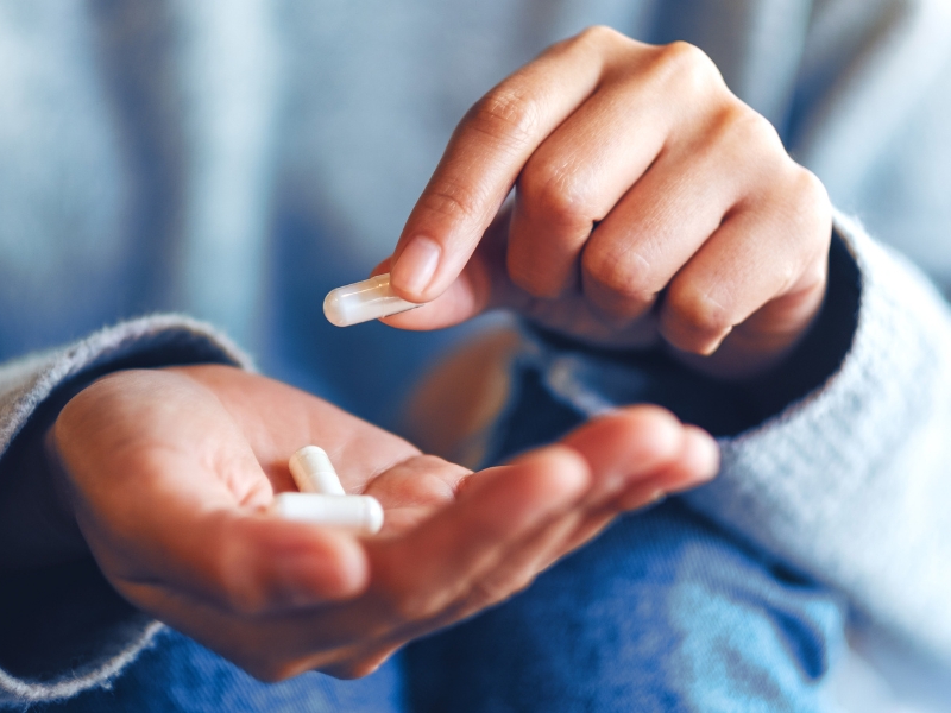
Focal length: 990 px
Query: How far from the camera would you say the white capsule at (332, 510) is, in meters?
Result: ~0.185 meters
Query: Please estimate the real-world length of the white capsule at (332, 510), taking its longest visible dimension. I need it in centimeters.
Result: ~2.1 centimeters
